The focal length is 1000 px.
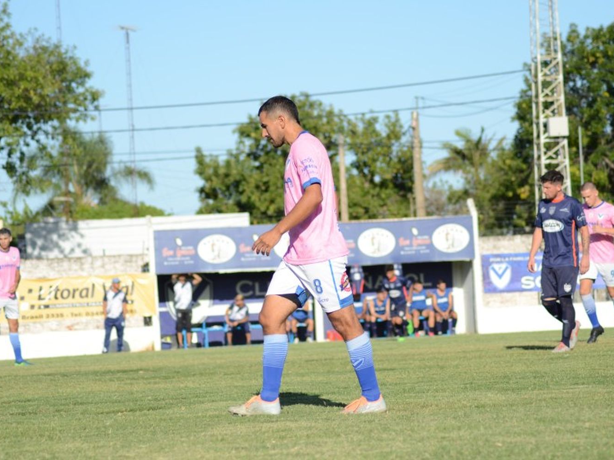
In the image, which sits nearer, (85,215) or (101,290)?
(101,290)

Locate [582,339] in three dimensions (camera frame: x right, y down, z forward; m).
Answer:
(4.18, 1.66, 15.11)

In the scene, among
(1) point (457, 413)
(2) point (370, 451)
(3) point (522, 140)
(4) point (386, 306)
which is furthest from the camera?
(3) point (522, 140)

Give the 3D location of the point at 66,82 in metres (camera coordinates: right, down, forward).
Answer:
(-10.02, -6.15, 41.66)

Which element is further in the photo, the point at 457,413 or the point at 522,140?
the point at 522,140

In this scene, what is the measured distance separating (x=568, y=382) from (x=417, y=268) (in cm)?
2194

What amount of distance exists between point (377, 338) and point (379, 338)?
0.68m

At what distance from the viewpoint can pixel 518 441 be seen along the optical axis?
199 inches

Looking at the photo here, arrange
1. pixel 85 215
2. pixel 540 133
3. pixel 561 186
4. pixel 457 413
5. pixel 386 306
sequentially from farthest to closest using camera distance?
1. pixel 85 215
2. pixel 540 133
3. pixel 386 306
4. pixel 561 186
5. pixel 457 413

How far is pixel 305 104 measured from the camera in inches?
2290

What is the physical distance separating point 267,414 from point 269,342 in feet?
1.64

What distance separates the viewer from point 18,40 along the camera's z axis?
1547 inches

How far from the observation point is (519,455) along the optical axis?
4.68 metres

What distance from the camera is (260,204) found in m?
55.0

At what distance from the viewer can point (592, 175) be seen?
5168 centimetres

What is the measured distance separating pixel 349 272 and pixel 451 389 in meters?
20.5

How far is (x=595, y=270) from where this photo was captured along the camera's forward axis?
1394cm

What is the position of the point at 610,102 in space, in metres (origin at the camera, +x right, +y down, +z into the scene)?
(16.10, -6.79, 52.92)

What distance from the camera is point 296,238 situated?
6.76 metres

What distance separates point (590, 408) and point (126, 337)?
21.3 meters

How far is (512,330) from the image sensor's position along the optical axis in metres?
27.4

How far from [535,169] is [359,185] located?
16.7 metres
